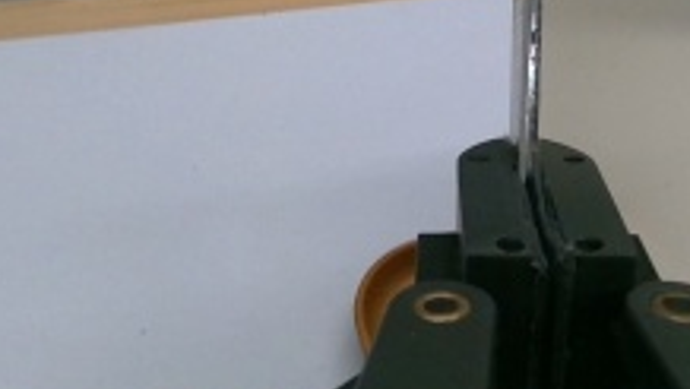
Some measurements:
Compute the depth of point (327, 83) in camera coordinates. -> Around 36.6 cm.
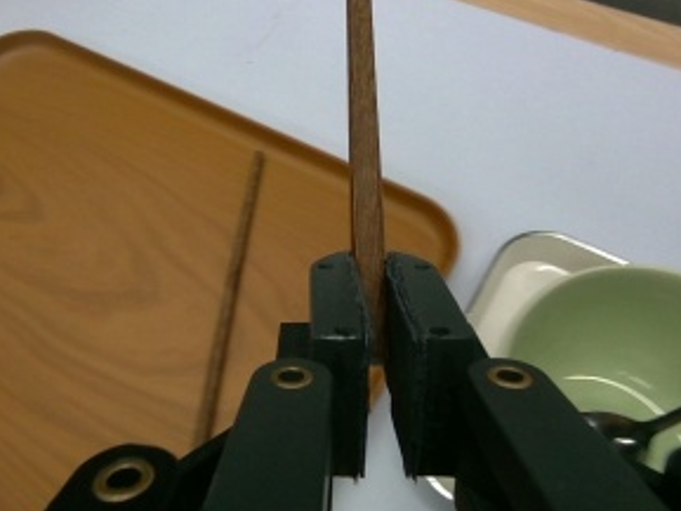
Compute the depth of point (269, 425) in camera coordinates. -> Around 6.0 cm.
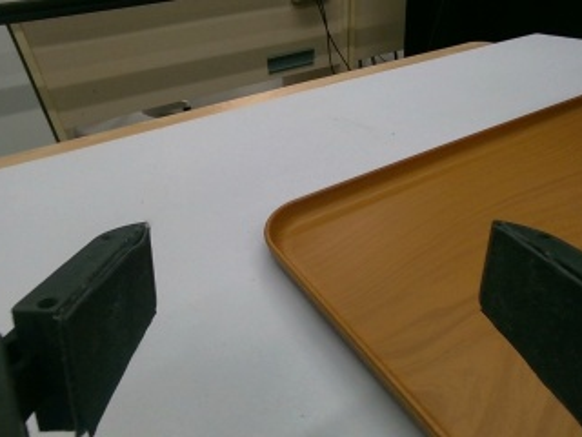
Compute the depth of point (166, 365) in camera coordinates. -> Around 16.7 cm.
